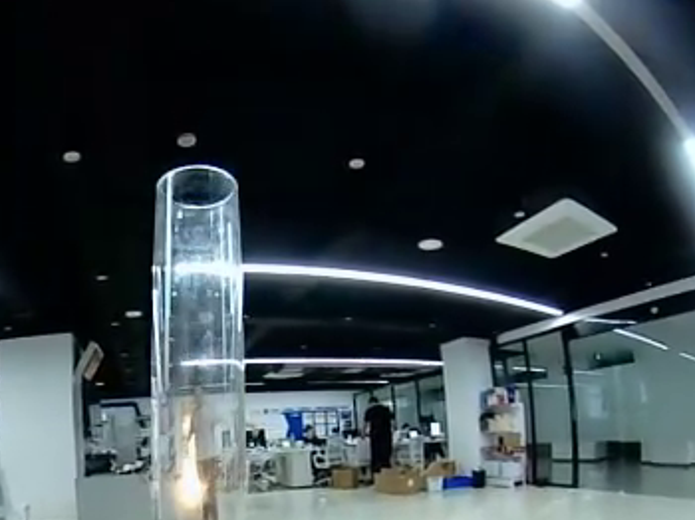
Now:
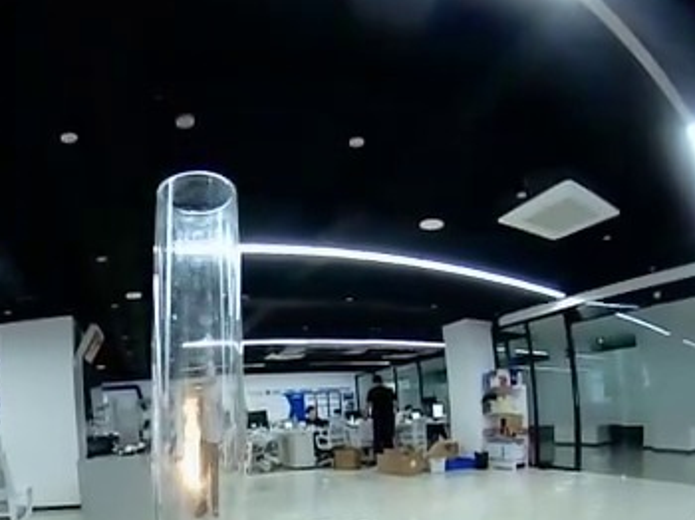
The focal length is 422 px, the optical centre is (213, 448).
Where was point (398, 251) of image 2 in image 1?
[396, 270]
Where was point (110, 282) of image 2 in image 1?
[110, 301]
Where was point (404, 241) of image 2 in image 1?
[402, 261]
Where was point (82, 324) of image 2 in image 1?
[81, 341]
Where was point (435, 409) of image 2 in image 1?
[433, 428]
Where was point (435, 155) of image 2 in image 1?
[434, 175]
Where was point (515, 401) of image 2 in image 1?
[512, 420]
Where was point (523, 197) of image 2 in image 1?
[521, 216]
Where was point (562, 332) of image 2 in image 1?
[560, 349]
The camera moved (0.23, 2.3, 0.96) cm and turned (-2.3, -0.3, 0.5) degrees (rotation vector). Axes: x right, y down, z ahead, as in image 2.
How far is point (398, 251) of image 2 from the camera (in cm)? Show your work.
In image 1: (396, 270)
Lens distortion: too large to triangulate
Depth by eye ≈ 365.0 cm
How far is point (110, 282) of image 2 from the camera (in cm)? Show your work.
In image 1: (110, 301)
Lens distortion: too large to triangulate
Depth by eye ≈ 410.1 cm
